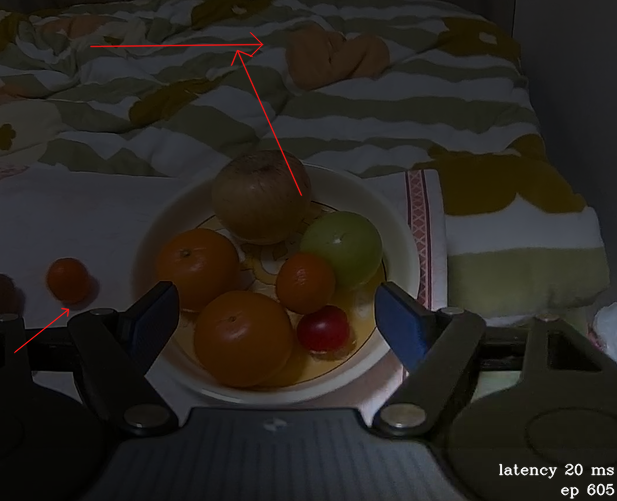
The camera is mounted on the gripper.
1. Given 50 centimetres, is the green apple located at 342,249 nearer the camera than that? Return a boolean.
True
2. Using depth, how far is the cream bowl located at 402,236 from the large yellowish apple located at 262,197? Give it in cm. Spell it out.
Ten centimetres
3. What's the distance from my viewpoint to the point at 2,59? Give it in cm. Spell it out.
Eighty-eight centimetres
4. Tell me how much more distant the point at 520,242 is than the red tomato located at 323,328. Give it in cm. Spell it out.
Eighteen centimetres
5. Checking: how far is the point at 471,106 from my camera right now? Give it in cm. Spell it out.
Seventy-three centimetres
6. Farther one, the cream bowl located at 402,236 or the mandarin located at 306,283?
The cream bowl
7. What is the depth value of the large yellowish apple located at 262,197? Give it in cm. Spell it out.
Thirty centimetres
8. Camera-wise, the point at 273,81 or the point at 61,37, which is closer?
The point at 273,81
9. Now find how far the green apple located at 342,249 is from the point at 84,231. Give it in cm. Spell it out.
Twenty-four centimetres
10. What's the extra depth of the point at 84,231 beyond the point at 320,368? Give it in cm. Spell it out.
Nine centimetres
